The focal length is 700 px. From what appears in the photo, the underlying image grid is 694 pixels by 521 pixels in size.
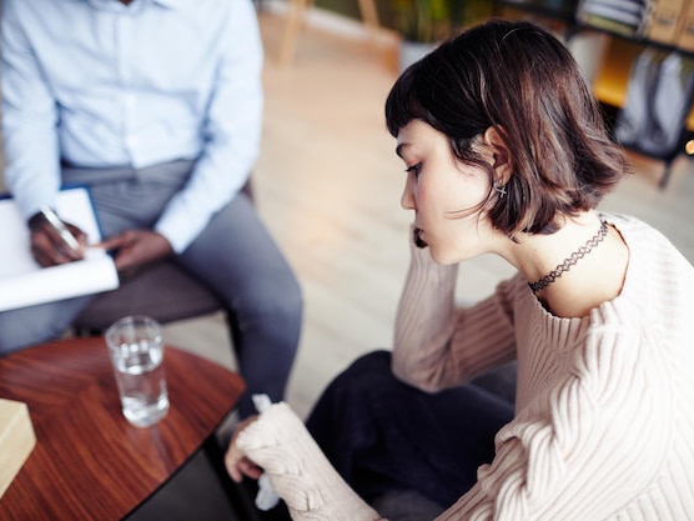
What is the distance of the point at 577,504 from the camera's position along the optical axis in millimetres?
768

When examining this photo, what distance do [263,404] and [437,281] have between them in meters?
0.35

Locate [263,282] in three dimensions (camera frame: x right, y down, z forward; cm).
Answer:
(-17, 5, 148)

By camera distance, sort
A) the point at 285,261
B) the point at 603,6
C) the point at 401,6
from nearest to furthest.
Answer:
the point at 285,261
the point at 603,6
the point at 401,6

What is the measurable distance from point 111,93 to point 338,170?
1396 millimetres

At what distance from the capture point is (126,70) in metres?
1.52

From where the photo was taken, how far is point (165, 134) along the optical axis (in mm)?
1636

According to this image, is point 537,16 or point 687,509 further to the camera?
point 537,16

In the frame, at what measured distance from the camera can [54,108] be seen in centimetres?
159

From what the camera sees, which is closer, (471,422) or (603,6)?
(471,422)

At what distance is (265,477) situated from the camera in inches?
41.3

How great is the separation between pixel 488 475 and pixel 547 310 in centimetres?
24

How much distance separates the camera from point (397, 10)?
154 inches

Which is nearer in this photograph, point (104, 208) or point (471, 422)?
point (471, 422)

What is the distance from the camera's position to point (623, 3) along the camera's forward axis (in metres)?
2.78

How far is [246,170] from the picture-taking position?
1.66 m

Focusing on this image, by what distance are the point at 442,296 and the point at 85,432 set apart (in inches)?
24.2

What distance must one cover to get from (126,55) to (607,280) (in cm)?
111

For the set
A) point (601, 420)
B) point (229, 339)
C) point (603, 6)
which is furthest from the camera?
point (603, 6)

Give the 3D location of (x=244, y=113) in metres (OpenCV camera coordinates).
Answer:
(-0.24, -0.34, 1.62)

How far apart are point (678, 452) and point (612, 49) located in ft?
9.27

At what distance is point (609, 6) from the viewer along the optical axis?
280cm

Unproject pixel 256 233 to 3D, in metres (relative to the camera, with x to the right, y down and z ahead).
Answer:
(-0.20, -0.06, 1.57)
